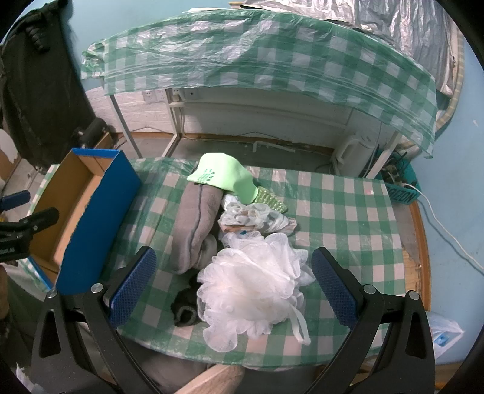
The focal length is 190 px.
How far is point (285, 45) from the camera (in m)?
0.258
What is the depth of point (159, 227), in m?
0.341
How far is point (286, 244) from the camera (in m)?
0.231
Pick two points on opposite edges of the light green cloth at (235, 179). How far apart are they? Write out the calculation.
Physical size ~ 12.5 cm
Endpoints: (198, 164), (257, 188)
Apparent size = sqrt((257 - 198)**2 + (188 - 164)**2) = 64 px
